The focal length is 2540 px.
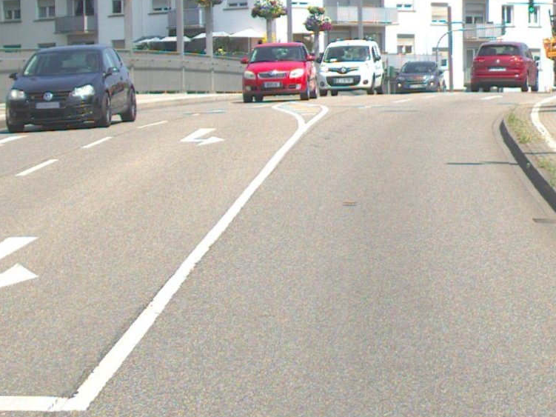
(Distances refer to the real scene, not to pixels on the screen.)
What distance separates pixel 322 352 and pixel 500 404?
218 centimetres

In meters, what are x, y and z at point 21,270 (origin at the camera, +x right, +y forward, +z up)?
(-1.95, 19.37, -0.47)

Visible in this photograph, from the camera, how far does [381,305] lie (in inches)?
672

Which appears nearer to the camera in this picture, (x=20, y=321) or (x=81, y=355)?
(x=81, y=355)

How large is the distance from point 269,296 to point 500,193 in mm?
10174

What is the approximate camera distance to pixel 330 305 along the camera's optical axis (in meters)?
17.0

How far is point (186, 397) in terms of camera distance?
1260 centimetres

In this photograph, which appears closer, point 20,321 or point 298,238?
point 20,321

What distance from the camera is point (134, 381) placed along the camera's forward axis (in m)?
13.2

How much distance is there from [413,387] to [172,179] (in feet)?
54.0

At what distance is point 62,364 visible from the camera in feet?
45.5

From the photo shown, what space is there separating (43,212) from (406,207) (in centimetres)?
363

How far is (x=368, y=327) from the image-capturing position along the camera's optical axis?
1583cm

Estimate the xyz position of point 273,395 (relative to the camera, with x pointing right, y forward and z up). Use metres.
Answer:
(-0.02, 12.72, -0.93)

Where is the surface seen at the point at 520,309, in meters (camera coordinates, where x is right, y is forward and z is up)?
(1.62, 16.89, -0.67)

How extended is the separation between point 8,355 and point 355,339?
7.08 feet

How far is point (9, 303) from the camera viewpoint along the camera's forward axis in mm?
16958

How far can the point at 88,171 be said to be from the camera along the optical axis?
3092cm

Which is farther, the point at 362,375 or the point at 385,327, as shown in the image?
the point at 385,327

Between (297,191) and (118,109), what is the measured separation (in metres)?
17.1

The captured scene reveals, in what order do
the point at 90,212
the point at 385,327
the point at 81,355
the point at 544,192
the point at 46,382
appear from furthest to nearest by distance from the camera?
the point at 544,192 > the point at 90,212 > the point at 385,327 > the point at 81,355 > the point at 46,382

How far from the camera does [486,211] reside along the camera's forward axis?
2530 cm

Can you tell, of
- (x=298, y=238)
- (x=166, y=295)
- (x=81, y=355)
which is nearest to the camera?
(x=81, y=355)
